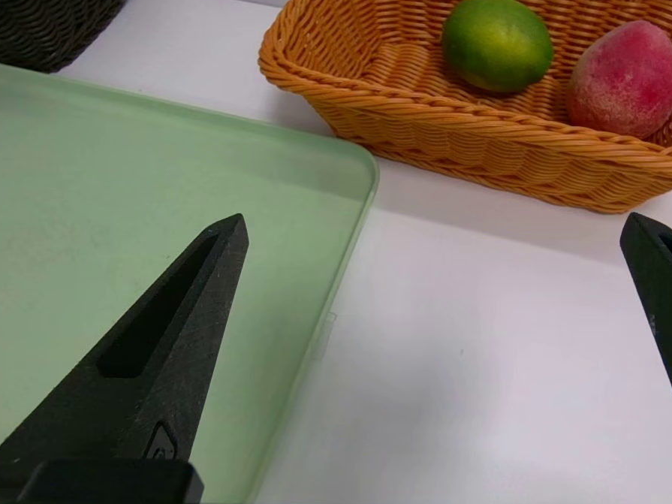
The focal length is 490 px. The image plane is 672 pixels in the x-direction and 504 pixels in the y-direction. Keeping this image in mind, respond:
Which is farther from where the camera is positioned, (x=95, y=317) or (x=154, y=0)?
(x=154, y=0)

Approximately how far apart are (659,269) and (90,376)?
0.349ft

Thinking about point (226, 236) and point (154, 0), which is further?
point (154, 0)

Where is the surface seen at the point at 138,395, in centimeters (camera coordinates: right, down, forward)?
(-2.8, 2.0, 7.2)

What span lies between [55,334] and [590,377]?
1.017 ft

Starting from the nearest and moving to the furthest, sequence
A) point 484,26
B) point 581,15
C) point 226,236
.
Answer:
1. point 226,236
2. point 484,26
3. point 581,15

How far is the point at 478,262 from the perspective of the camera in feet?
1.010

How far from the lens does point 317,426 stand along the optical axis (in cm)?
26.2

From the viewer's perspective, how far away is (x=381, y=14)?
0.407 m

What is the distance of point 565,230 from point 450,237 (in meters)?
0.079

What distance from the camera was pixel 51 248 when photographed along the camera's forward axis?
33.6cm

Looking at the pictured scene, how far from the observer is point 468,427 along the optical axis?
0.833 ft

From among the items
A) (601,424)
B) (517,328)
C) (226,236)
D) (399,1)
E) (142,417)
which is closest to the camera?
(142,417)

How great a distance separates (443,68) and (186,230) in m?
0.241

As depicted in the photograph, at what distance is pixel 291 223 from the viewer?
0.333 metres

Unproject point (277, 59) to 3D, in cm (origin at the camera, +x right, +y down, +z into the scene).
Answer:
(-3.4, -11.3, 29.2)

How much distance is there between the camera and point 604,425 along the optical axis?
0.811 ft

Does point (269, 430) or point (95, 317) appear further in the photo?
point (95, 317)

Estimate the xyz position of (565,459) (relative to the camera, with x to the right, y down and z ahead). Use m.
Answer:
(0.119, 0.108, 0.240)

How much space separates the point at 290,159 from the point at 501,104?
0.170 metres

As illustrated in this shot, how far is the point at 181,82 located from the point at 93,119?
75 mm

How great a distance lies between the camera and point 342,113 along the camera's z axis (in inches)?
12.37

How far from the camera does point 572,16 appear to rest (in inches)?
14.11
